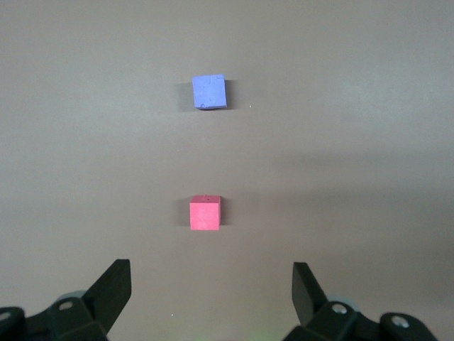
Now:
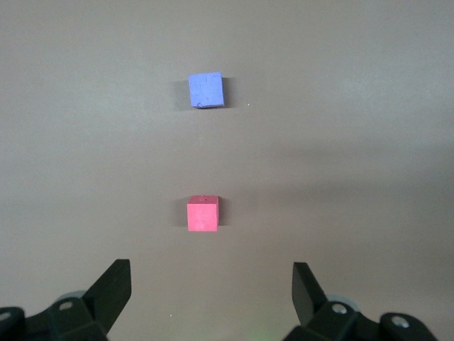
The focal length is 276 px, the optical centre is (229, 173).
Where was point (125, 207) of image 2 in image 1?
[128, 206]
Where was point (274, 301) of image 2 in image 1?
[275, 301]
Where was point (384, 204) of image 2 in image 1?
[384, 205]
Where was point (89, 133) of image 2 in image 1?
[94, 133]
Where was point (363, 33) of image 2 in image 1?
[362, 38]
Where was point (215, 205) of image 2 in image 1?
[217, 205]
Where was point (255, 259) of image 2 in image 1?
[256, 259]
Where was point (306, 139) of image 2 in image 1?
[306, 140]
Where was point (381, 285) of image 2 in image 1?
[381, 285]
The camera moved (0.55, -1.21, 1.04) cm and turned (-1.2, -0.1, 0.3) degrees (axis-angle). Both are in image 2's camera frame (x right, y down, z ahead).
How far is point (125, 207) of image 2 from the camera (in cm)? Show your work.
In image 1: (128, 206)
Lens distortion: small
With the camera's turn undone = (128, 206) rotated by (1.2, 0.1, -0.3) degrees = (129, 201)
Parallax in y = 201 - 207 = -6 px, too small to triangulate
Depth ≈ 62.1 cm
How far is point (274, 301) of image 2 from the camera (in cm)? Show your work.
In image 1: (275, 301)
Lens distortion: small
With the camera's turn undone = (275, 301) rotated by (1.2, 0.1, -0.3) degrees = (276, 294)
Parallax in y = 294 - 301 = -7 px, too small to triangulate
Depth ≈ 65.9 cm
